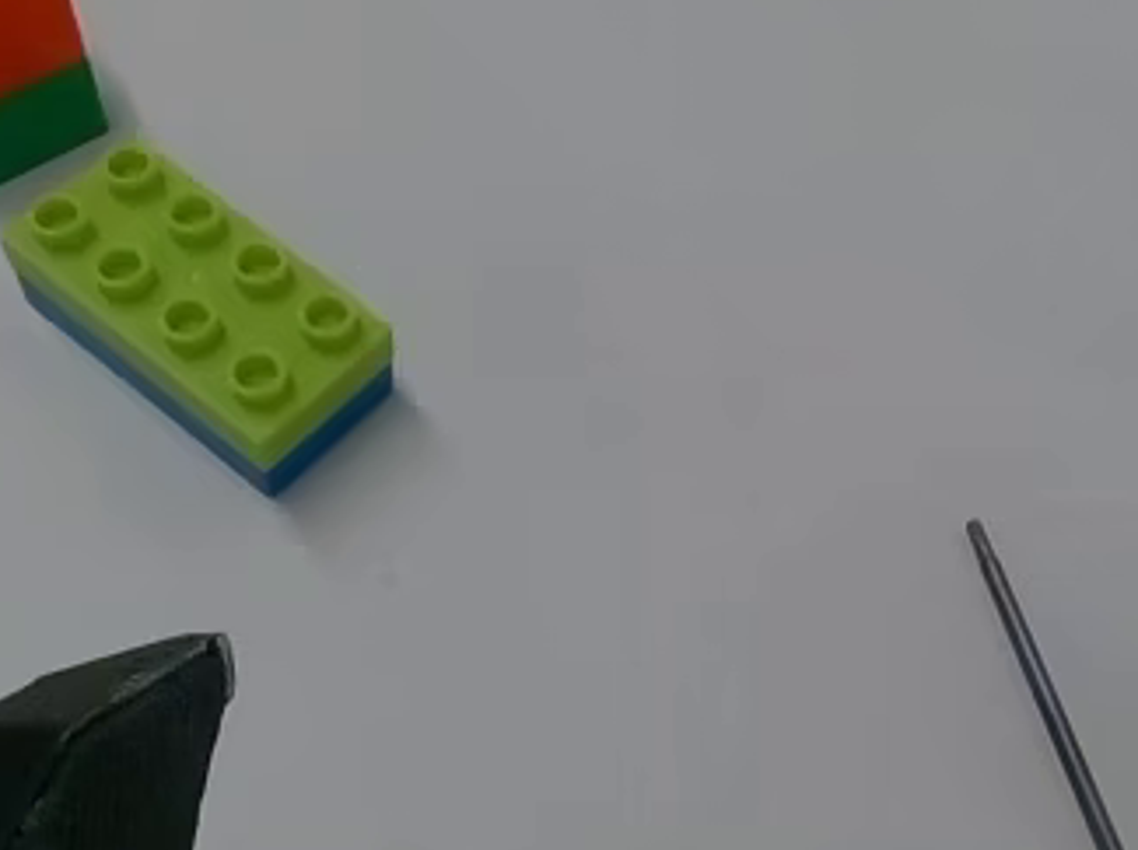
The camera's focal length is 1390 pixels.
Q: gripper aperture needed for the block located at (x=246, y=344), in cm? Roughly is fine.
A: 3 centimetres
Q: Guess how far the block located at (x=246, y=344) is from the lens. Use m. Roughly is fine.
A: 0.23 metres
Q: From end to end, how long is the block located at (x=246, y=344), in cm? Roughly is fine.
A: 6 centimetres
